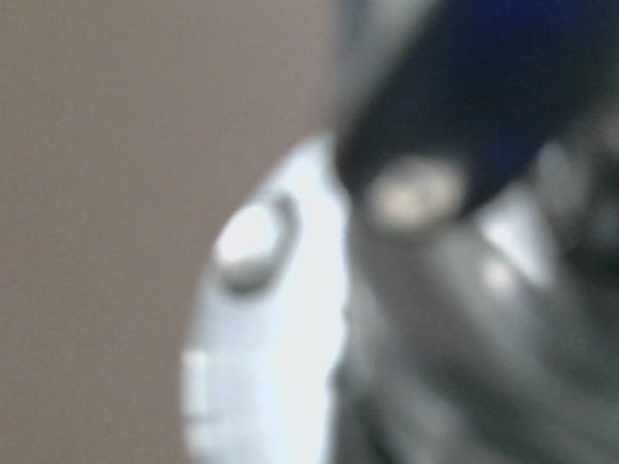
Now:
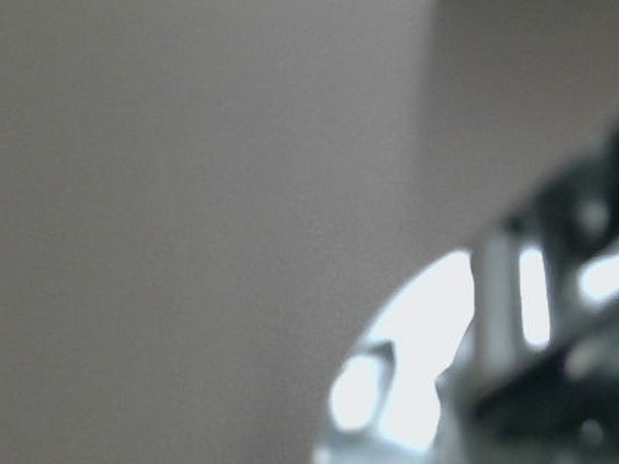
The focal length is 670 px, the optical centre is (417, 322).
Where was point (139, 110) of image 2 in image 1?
[204, 120]
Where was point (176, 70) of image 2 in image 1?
[235, 77]
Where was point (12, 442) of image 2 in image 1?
[114, 443]
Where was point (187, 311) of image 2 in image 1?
hidden
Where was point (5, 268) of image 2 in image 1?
[94, 281]
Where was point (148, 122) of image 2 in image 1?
[212, 131]
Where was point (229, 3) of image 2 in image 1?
[281, 4]
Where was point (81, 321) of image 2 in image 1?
[166, 328]
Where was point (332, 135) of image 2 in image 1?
hidden
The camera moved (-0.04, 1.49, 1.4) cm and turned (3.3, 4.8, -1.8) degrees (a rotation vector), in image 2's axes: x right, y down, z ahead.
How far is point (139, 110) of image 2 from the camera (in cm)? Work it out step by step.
In image 1: (204, 120)
Lens distortion: small
Corrected for the turn = (204, 120) rotated by (-3.3, -4.8, 1.8) degrees = (150, 148)
Disparity in y = 148 - 110 = 38 px
Pixels from centre = 148 - 322 = -174 px
Depth = (focal length * move down - pixels from centre * move ahead) / disparity = (670 * 1.49 - (-174) * 1.4) / 38 = (998.3 - (-243.6)) / 38 = 1241.9 / 38 = 32.7 cm
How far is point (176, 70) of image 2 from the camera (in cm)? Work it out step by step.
In image 1: (235, 77)
Lens distortion: small
Corrected for the turn = (235, 77) rotated by (-3.3, -4.8, 1.8) degrees = (185, 108)
Disparity in y = 108 - 70 = 38 px
Pixels from centre = 108 - 322 = -214 px
Depth = (focal length * move down - pixels from centre * move ahead) / disparity = (670 * 1.49 - (-214) * 1.4) / 38 = (998.3 - (-299.6)) / 38 = 1297.9 / 38 = 34.2 cm
